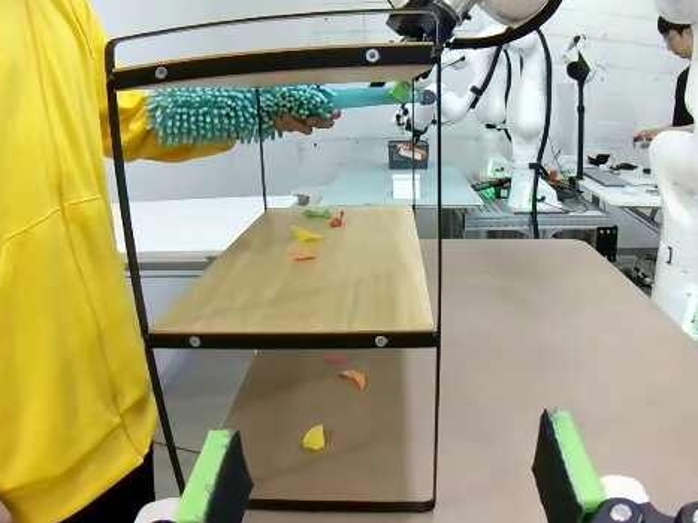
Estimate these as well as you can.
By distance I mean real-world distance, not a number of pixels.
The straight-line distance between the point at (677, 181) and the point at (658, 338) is 40.6 centimeters.
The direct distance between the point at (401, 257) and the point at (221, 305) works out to 17.3 centimeters.
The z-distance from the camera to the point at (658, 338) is 63.6 centimeters.
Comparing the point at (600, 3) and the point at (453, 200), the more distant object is the point at (600, 3).
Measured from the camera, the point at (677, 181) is 87.8 centimeters away.
